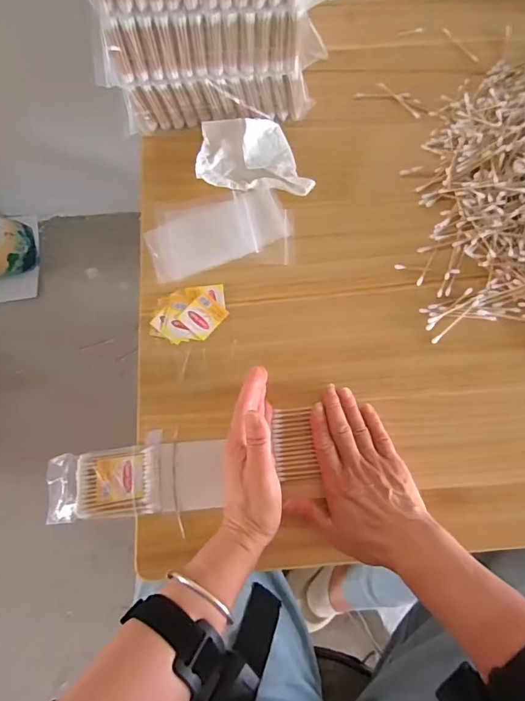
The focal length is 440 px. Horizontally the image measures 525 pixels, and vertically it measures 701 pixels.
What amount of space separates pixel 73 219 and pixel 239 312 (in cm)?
105.1

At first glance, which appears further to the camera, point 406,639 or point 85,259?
point 85,259

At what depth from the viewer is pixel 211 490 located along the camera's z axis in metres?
0.448

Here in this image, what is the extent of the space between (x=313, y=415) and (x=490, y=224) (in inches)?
12.52

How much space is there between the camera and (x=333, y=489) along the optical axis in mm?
432

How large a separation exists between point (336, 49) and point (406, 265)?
347 mm

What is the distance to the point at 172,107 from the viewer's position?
1.849ft

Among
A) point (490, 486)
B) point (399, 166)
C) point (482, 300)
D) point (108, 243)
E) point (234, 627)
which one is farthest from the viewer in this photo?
point (108, 243)

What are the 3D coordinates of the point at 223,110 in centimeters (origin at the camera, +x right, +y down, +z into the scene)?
(-5.1, -31.3, 57.6)

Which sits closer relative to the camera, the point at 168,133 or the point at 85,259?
the point at 168,133

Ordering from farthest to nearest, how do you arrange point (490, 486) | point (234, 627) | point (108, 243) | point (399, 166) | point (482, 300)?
point (108, 243), point (399, 166), point (482, 300), point (490, 486), point (234, 627)

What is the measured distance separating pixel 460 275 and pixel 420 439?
0.659 ft

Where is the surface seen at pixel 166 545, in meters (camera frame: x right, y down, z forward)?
(-0.094, 0.189, 0.439)

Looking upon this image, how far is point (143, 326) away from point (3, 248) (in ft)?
2.930

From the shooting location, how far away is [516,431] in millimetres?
474

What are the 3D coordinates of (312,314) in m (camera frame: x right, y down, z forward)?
(0.059, -0.043, 0.515)

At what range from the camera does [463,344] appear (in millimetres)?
496

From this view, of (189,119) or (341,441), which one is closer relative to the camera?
(341,441)

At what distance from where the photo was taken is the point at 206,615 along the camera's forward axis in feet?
1.071

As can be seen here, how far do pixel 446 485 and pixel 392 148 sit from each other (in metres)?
0.429

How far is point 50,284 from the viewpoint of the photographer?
1309mm

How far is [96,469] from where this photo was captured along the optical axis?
0.448 metres

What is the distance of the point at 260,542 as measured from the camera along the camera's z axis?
367 mm
